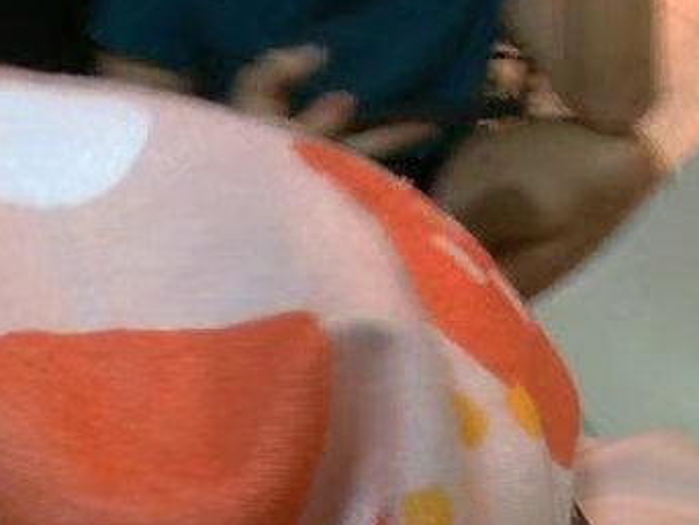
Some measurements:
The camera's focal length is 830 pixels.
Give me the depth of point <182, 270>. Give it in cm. Point <182, 270> sits about 6.7 cm away.
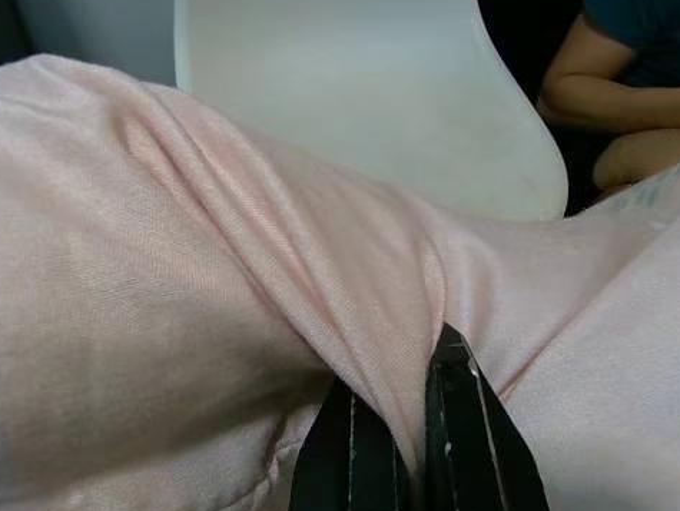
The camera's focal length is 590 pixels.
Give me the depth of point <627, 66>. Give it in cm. Point <627, 66> sits about 79.0 cm away.
